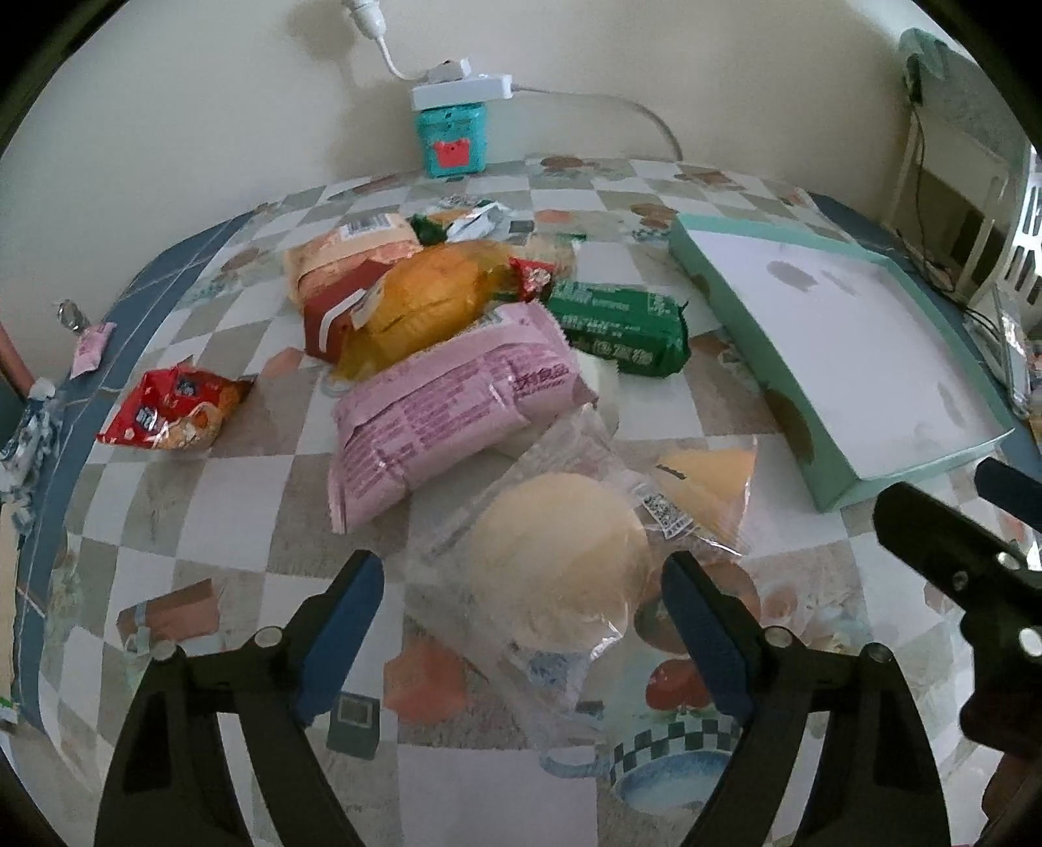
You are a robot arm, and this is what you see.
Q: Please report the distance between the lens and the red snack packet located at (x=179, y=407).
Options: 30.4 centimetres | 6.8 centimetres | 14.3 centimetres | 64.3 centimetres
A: 14.3 centimetres
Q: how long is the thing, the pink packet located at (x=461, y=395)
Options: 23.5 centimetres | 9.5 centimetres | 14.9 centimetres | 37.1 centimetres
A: 9.5 centimetres
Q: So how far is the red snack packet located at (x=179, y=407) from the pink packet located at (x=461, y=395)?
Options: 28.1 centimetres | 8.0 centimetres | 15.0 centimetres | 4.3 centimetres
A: 15.0 centimetres
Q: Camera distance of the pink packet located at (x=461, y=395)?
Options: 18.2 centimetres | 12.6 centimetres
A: 12.6 centimetres
